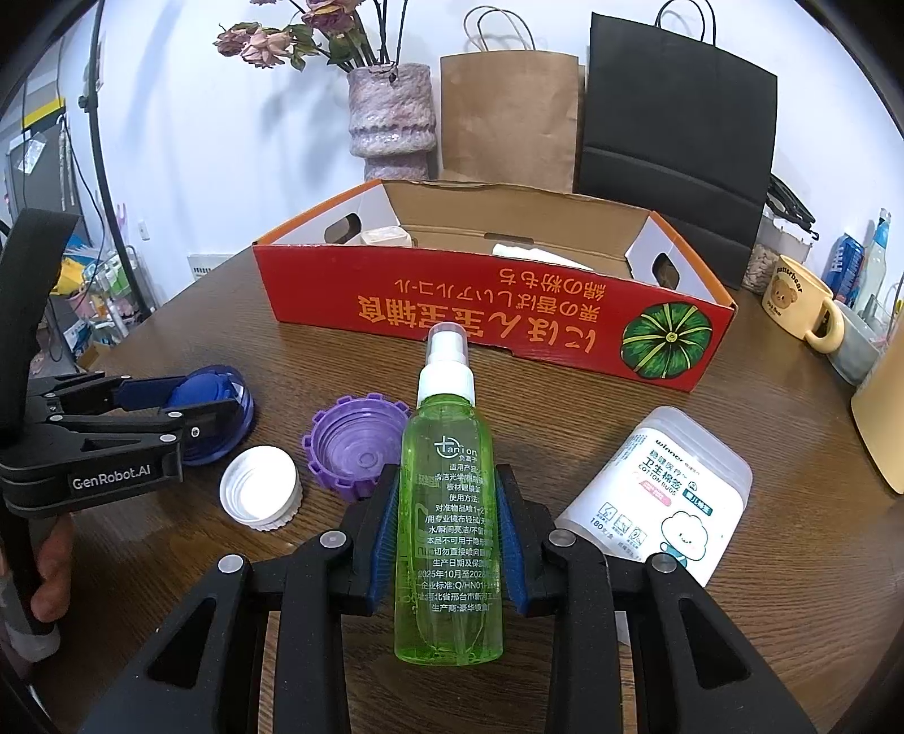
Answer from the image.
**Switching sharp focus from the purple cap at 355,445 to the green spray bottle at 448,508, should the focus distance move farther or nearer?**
nearer

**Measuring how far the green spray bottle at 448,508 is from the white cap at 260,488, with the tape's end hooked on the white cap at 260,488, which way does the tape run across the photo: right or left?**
right

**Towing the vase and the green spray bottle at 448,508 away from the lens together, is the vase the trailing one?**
no

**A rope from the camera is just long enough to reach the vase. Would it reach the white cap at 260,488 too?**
yes

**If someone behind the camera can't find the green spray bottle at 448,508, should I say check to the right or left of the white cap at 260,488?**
right

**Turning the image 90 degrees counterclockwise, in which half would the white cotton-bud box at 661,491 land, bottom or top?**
top

